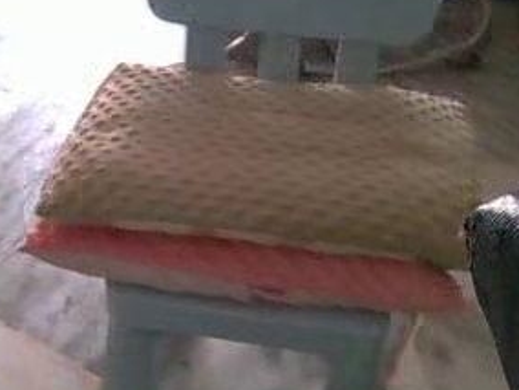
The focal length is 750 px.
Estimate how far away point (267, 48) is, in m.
0.909
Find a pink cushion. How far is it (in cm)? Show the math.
Location: (251, 266)
Edges: (25, 243), (459, 294)
Apparent span = sqrt((459 - 25)^2 + (294 - 243)^2) = 437 px
True span ≈ 42.7 cm
Distance = focal length * true span / apparent span = 750 * 42.7 / 437 = 73.3 cm
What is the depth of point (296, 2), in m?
0.879
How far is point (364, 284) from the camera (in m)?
0.709
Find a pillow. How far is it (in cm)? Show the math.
Location: (262, 158)
Edges: (67, 136), (487, 185)
Apparent span = sqrt((487 - 67)^2 + (185 - 136)^2) = 423 px
True span ≈ 43.1 cm
Distance = focal length * true span / apparent span = 750 * 43.1 / 423 = 76.4 cm
